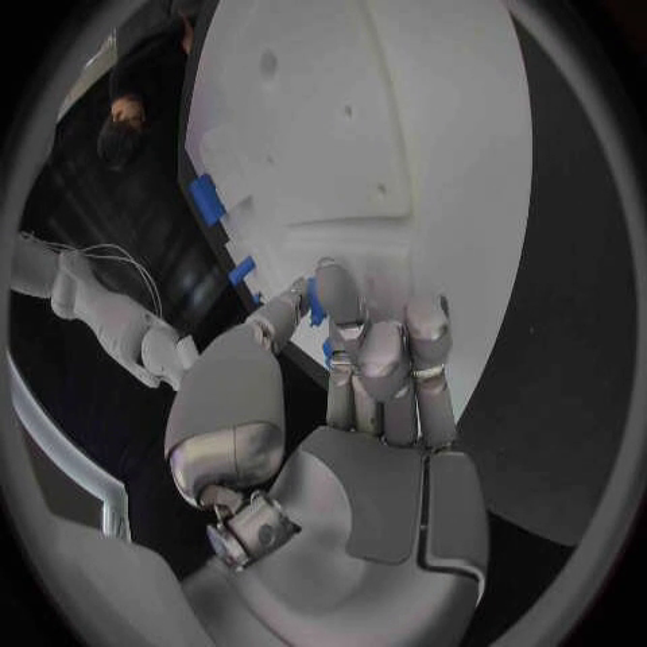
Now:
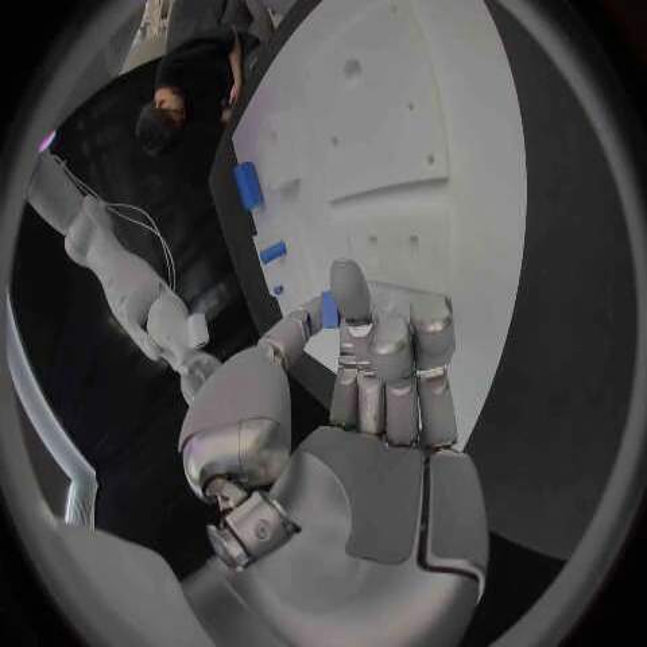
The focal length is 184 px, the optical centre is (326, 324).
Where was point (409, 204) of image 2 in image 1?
[364, 235]
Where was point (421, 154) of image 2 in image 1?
[370, 182]
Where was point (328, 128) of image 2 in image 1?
[262, 146]
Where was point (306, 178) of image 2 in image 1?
[257, 196]
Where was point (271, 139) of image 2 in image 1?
[213, 160]
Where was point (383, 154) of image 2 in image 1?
[325, 180]
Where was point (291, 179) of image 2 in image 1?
[244, 196]
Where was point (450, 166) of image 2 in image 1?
[413, 193]
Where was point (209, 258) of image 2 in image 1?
[195, 254]
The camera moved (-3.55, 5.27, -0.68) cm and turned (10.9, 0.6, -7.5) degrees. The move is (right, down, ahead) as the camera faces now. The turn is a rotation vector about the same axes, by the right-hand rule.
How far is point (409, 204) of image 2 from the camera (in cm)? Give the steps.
Same point in image 1: (364, 235)
Lens distortion: too large to triangulate
Depth by eye ~ 11.9 cm
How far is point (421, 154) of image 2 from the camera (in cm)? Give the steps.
Same point in image 1: (370, 182)
Lens distortion: too large to triangulate
Depth by eye ~ 9.0 cm
